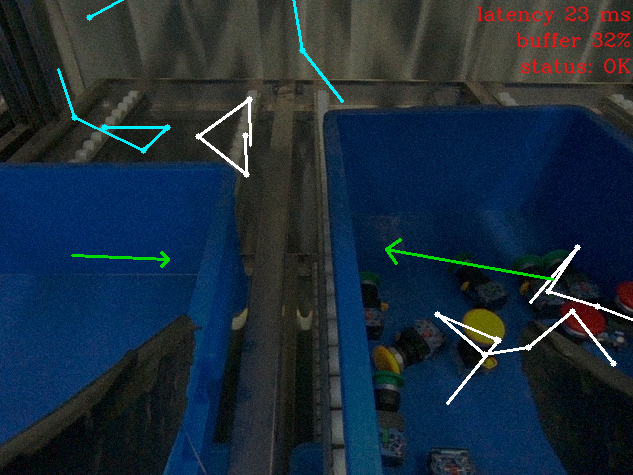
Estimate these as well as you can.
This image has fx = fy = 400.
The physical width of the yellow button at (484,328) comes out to 39 millimetres.
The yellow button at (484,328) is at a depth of 380 millimetres.
